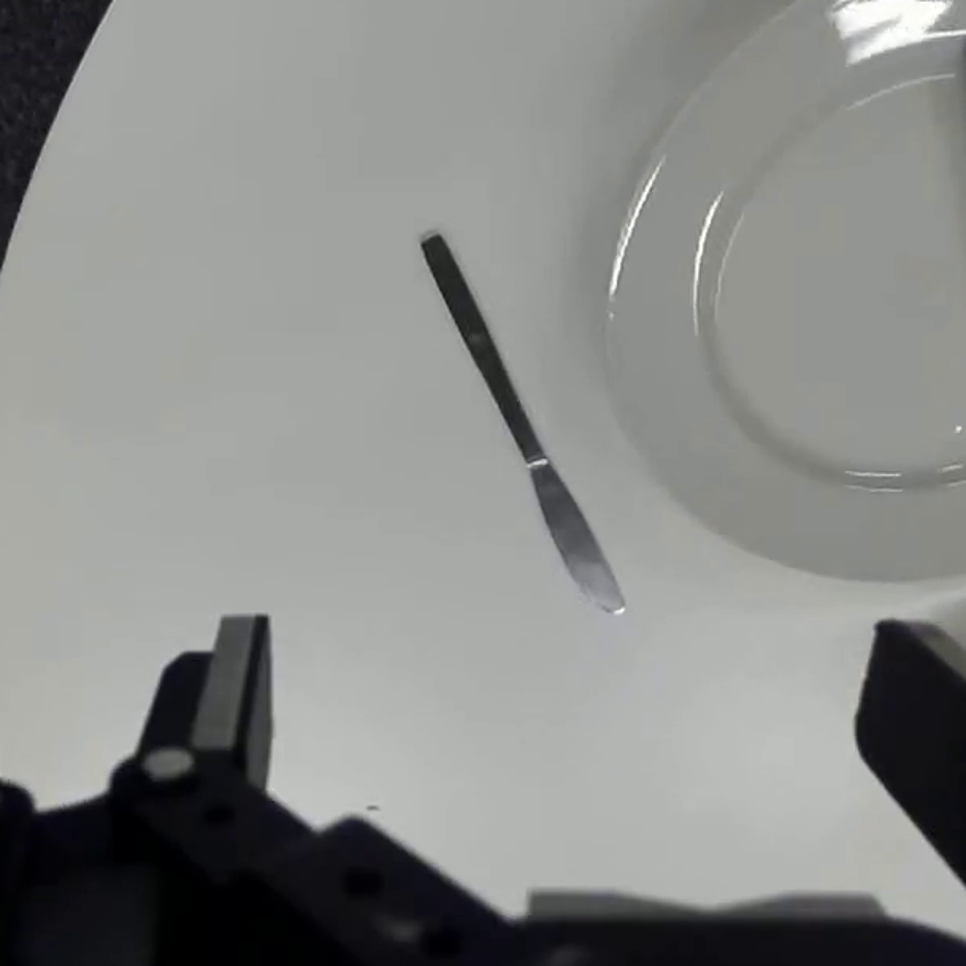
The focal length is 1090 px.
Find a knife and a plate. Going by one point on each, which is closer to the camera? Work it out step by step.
Knife: at (571, 532), depth ≈ 50.7 cm
Plate: at (817, 325), depth ≈ 44.5 cm
Comparison: 44.5 < 50.7
Answer: plate
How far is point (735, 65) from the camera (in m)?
0.401
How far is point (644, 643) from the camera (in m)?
0.529
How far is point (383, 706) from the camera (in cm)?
56.9
